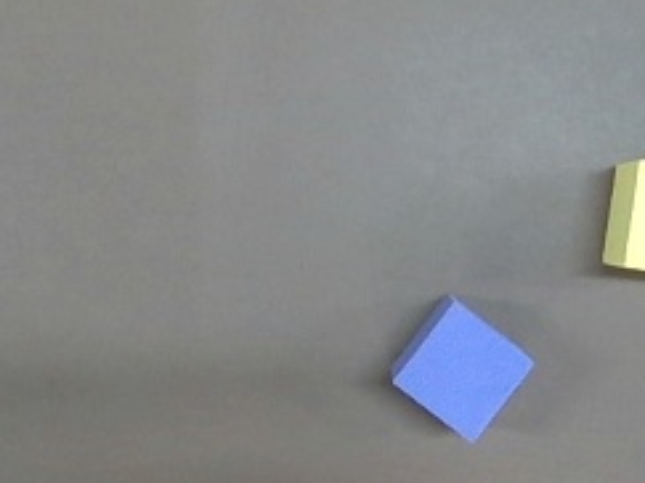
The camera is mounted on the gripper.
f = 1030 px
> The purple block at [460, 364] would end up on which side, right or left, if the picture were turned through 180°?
Left.
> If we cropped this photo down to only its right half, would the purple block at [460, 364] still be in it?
Yes.
